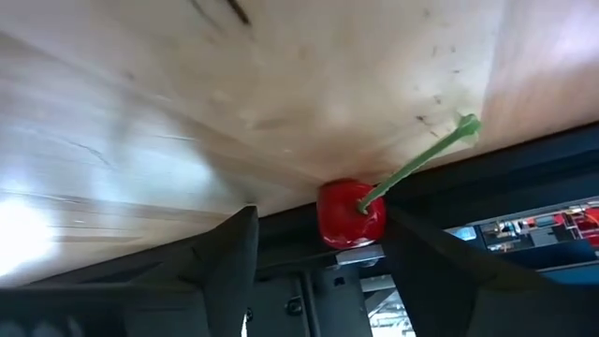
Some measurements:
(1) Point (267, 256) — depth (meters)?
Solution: About 0.121 meters
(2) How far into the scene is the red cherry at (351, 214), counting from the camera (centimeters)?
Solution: About 9.0 centimeters
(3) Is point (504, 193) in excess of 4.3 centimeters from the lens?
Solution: Yes
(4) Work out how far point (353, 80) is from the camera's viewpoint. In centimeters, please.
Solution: About 4.2 centimeters
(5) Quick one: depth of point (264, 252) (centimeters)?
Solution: About 12.2 centimeters
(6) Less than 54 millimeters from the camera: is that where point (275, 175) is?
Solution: No
